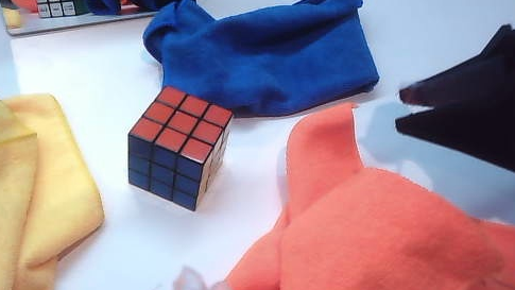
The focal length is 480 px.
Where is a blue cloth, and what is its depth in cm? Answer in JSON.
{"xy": [276, 60], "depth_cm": 46.7}
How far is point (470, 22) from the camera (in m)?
0.59
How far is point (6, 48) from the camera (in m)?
0.45
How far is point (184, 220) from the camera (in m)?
0.35
